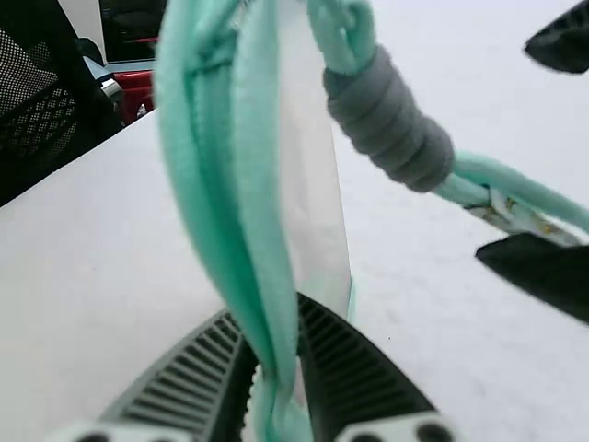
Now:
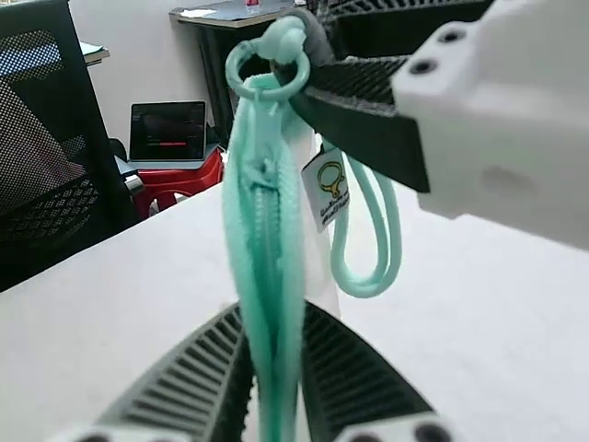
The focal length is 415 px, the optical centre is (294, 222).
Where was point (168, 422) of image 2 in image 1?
on the gripper
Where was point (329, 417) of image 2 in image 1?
on the gripper
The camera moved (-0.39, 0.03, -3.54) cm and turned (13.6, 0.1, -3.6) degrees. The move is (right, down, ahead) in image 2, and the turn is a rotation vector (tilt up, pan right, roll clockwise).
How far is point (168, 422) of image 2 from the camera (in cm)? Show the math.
Same point in image 1: it moves with the camera, so can't triangulate
Depth by eye ≈ 8.2 cm
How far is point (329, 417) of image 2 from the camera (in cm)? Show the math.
Same point in image 1: it moves with the camera, so can't triangulate
Depth by eye ≈ 8.4 cm
